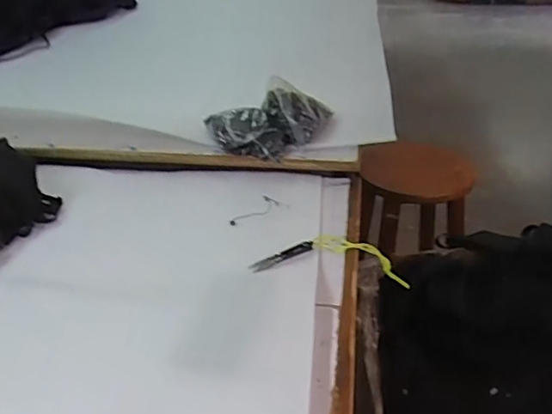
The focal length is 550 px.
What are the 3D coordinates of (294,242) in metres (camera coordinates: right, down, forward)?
(0.027, 0.052, 0.795)

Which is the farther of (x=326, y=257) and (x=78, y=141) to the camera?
(x=78, y=141)

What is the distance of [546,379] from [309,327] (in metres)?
0.443

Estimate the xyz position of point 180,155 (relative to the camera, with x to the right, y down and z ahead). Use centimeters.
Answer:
(-16.7, -9.0, 95.4)

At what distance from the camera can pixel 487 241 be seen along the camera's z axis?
1.071m

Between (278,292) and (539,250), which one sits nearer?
(278,292)

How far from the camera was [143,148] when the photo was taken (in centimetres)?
97.1

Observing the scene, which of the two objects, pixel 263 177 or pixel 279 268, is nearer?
pixel 279 268

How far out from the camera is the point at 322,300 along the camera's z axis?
0.680 meters

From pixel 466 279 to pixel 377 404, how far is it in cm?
34.8

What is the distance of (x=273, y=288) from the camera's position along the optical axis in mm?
696

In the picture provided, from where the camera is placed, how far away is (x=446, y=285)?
993 mm

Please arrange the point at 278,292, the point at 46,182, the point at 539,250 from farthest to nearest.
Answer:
the point at 539,250 → the point at 46,182 → the point at 278,292

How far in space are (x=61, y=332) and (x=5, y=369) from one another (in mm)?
74

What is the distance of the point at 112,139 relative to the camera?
38.80 inches

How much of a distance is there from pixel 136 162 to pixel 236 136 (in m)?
0.190

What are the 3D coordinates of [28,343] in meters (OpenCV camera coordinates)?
(-0.306, 0.170, 0.678)

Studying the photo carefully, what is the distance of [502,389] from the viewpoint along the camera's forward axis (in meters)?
0.865

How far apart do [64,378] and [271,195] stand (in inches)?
15.68

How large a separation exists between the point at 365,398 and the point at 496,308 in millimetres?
329

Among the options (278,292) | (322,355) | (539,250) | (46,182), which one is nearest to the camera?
(322,355)

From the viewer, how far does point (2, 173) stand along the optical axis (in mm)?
822

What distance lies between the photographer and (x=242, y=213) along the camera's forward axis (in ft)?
2.745
